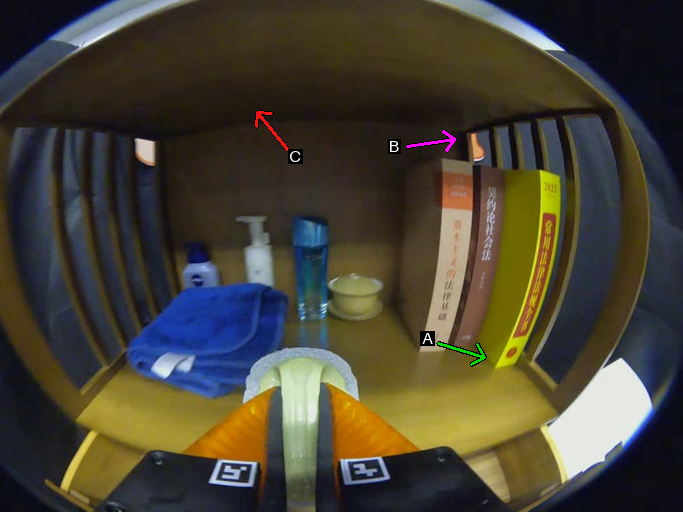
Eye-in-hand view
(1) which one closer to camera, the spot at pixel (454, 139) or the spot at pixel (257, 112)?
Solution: the spot at pixel (257, 112)
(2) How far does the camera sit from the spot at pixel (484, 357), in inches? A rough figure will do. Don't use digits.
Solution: thirteen inches
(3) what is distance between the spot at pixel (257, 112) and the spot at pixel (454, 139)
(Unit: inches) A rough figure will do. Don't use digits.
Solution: fourteen inches
